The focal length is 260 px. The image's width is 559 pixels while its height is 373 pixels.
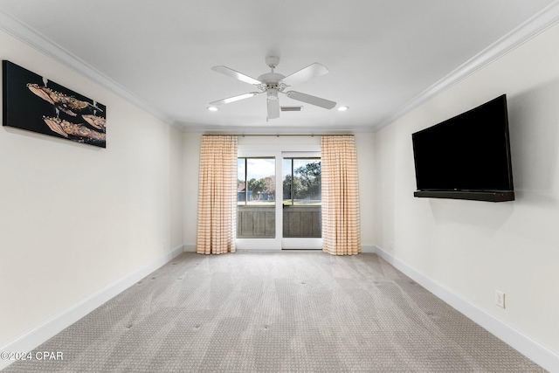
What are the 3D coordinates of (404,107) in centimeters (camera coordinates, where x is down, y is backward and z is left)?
(-112, -361, -176)

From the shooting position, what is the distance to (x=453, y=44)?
2102mm

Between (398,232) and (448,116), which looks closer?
(448,116)

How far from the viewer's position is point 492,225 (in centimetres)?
223

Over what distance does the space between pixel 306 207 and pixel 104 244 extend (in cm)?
337

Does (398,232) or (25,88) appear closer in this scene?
(25,88)

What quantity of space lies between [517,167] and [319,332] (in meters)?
2.10

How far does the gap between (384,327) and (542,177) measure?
1696 millimetres

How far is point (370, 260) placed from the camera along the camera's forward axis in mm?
4383

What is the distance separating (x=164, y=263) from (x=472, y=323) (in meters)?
4.05

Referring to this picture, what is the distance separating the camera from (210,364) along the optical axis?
6.09ft

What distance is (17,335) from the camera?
188cm

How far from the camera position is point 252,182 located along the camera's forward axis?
5.09 m

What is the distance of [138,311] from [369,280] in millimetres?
2775

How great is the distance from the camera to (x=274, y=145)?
198 inches

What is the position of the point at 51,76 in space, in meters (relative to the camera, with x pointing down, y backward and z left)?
(-0.93, -2.16, 1.92)

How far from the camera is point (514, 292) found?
6.68 feet

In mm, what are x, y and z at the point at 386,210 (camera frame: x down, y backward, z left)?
(425, -4469, -1861)

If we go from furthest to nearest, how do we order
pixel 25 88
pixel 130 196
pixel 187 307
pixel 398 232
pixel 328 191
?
pixel 328 191
pixel 398 232
pixel 130 196
pixel 187 307
pixel 25 88

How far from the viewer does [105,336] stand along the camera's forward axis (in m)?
2.16

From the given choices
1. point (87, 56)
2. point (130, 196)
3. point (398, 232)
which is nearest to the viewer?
point (87, 56)

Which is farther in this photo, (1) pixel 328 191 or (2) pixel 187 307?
(1) pixel 328 191

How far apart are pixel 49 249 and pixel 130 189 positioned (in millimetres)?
1235
